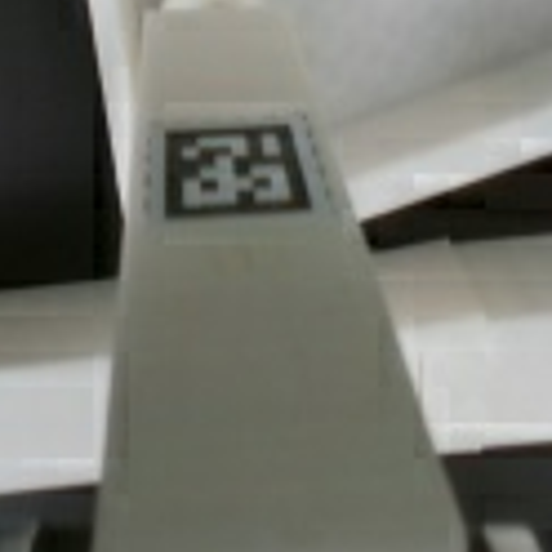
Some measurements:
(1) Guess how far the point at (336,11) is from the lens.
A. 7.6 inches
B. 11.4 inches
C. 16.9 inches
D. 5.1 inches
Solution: A
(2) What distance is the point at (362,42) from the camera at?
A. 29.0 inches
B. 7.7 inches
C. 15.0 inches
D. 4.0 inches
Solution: B
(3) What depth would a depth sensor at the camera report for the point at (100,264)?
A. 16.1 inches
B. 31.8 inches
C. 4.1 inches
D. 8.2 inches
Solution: D
